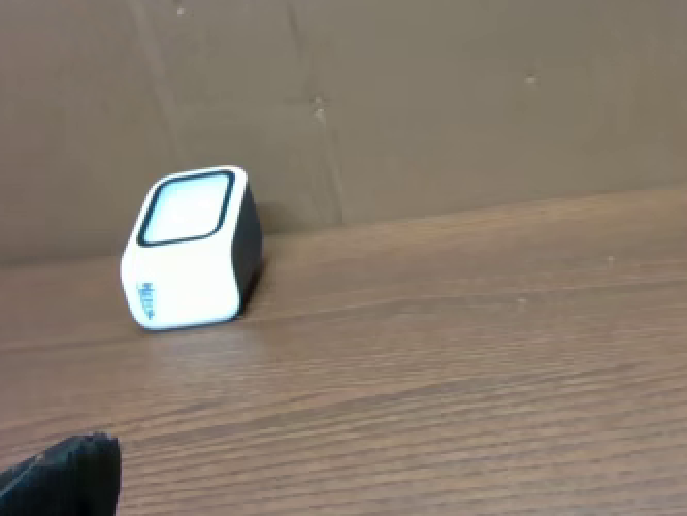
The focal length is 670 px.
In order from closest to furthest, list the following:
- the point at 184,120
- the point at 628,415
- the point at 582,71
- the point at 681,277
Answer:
the point at 628,415, the point at 681,277, the point at 582,71, the point at 184,120

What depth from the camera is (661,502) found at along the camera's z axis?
0.963 ft

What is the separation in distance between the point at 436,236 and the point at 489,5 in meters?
0.204

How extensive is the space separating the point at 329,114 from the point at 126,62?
191 mm

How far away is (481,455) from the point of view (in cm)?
34.9

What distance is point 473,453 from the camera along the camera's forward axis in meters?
0.353

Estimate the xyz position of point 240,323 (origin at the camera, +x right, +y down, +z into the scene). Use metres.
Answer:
(-0.077, 0.050, 0.538)

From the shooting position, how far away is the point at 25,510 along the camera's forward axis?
83mm

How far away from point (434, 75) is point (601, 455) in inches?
14.55

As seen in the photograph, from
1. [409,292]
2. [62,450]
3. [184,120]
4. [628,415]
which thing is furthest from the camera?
[184,120]

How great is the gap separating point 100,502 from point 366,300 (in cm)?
42.9

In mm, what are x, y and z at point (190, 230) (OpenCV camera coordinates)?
(-117, -23, 548)

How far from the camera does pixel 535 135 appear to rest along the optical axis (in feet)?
1.932

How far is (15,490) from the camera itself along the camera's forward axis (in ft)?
0.267

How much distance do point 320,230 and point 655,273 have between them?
1.065 ft

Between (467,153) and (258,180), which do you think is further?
(258,180)

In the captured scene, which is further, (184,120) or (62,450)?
(184,120)

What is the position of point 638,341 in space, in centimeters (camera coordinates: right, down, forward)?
(18.3, 5.2, 39.6)

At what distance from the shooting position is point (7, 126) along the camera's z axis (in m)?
0.695

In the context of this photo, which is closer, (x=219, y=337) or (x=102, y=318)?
(x=219, y=337)

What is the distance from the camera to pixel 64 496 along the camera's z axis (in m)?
0.090

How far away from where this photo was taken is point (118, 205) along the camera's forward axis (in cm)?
71.2

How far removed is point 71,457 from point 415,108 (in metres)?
0.543
